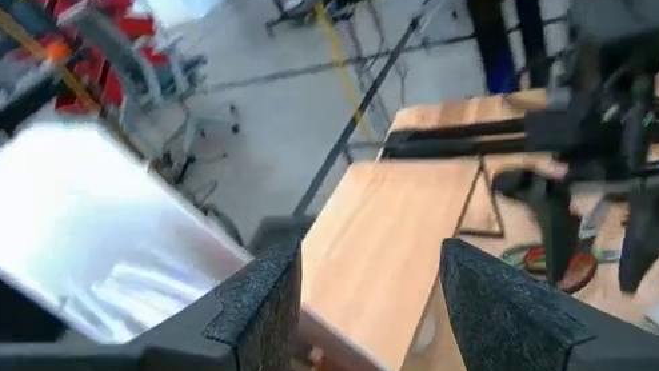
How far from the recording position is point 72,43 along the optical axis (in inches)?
95.32

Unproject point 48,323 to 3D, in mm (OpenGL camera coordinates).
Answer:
(-1427, -702, -2198)

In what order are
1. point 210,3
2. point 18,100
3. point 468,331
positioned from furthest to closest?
point 210,3, point 18,100, point 468,331

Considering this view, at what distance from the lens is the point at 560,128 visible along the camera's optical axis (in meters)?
0.330

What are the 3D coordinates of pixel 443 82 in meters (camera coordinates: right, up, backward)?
(0.645, 0.583, -2.424)

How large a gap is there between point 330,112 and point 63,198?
2505 mm

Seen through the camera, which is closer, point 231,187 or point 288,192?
point 288,192

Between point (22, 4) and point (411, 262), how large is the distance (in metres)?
2.641

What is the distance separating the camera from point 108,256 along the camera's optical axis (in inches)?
10.55

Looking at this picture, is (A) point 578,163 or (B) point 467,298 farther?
(A) point 578,163

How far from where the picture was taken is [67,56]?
7.833 ft

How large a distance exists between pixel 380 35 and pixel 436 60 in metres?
0.692

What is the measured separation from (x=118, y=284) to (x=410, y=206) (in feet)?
1.206

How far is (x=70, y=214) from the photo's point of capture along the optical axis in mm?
278

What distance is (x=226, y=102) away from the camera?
3654 mm

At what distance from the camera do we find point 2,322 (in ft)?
6.745

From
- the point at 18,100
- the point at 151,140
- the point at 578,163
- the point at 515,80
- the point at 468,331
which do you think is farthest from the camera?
the point at 151,140

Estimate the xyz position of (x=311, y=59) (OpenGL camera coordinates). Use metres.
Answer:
(-0.144, 1.015, -3.478)

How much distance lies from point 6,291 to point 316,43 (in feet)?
9.161

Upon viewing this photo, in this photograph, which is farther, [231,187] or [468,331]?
[231,187]

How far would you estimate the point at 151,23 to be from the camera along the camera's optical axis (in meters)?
3.961

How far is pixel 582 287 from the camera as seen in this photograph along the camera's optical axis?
50.9 cm

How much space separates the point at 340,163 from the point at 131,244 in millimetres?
2007
